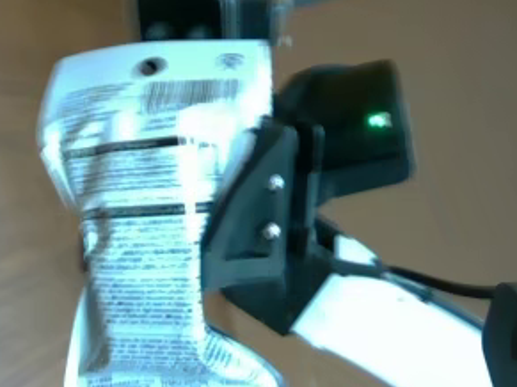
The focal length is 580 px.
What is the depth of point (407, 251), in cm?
88.0
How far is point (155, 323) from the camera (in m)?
0.182
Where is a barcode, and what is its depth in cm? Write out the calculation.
Pixel: (171, 94)
Opposite edges: (142, 98), (236, 92)
Size in pixels = sqrt((236 - 142)**2 + (98 - 92)**2) = 94 px
Physical size ~ 3.1 cm
Distance from the camera = focal length * physical size / size in pixels = 580 * 3.1 / 94 = 19.1 cm
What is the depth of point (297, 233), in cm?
25.6
